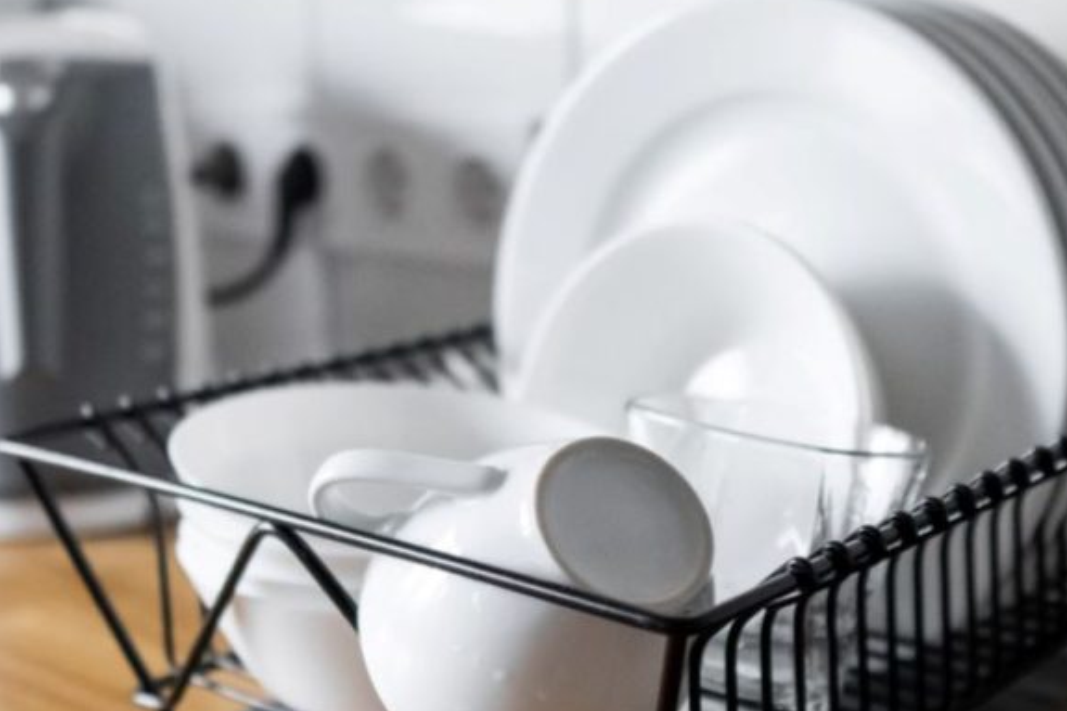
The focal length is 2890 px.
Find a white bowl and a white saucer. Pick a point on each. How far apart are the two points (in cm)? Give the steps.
White bowl: pixel (279, 478), depth ≈ 107.8 cm
White saucer: pixel (700, 331), depth ≈ 118.9 cm
Difference in the image plane ≈ 17.7 cm
Depth difference = 118.9 − 107.8 = 11.1 cm
Distance = √(difference in the image plane² + depth difference²) = √(17.7² + 11.1²) = 20.9 cm
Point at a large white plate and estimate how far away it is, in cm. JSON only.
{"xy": [828, 195], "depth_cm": 120.6}
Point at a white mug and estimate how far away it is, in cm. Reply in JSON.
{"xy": [520, 645], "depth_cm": 91.8}
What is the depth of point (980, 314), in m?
1.161
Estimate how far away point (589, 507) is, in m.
0.937
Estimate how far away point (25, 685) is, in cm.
129.8
